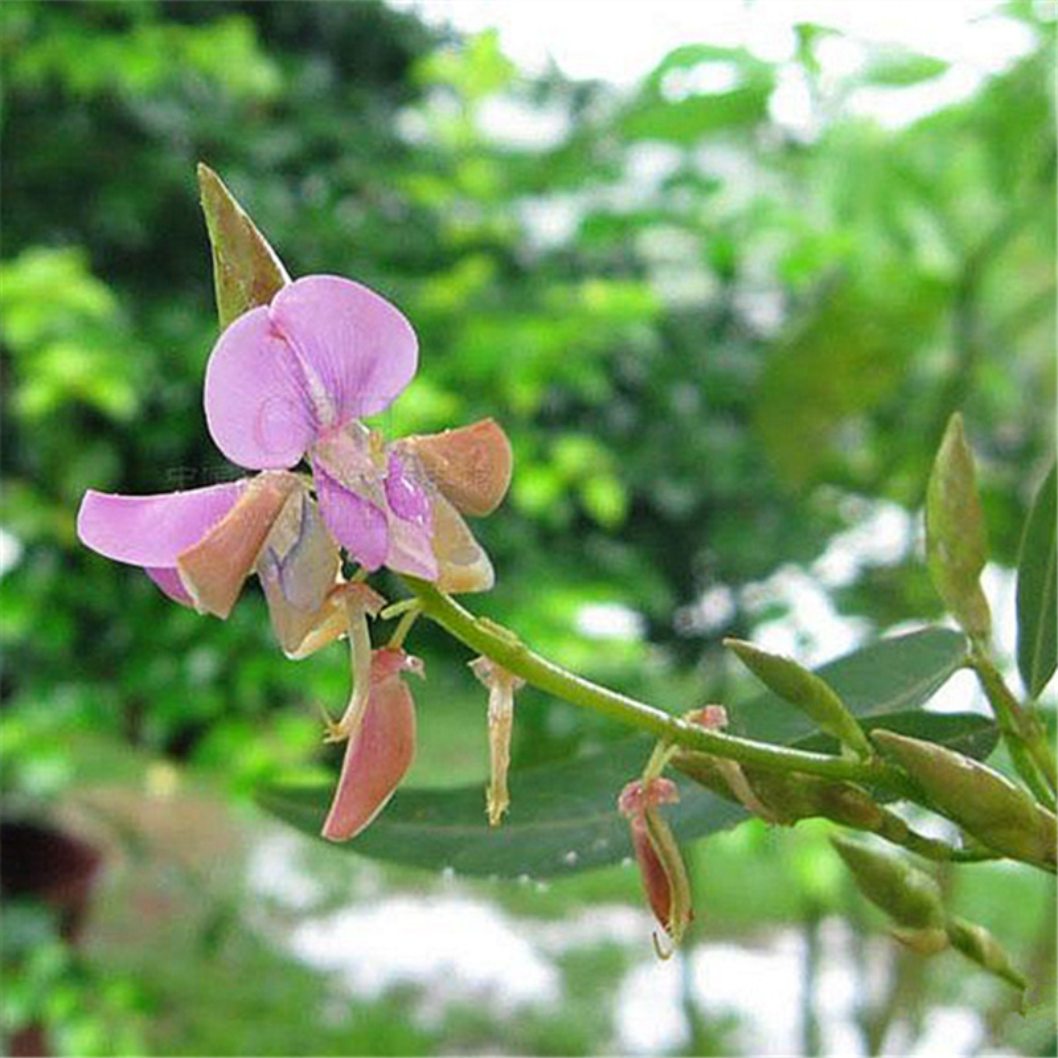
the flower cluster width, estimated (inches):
1
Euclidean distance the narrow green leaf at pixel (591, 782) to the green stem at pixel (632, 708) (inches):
2
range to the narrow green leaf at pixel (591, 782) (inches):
9
